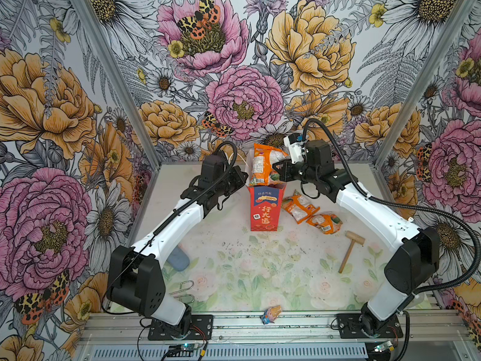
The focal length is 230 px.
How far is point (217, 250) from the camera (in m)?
0.927
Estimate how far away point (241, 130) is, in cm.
112.6
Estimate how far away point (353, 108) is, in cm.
104.2
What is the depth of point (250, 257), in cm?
91.2
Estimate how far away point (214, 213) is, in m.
1.024
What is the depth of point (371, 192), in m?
1.133
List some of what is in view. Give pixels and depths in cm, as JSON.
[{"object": "blue grey oval sponge", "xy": [180, 261], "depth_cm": 87.9}, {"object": "wooden mallet", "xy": [355, 238], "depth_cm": 94.2}]
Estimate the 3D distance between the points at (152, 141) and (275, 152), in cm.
70.4
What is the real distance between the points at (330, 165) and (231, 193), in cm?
32.8
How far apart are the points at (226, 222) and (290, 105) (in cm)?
58.7
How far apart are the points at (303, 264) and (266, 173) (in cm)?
38.6
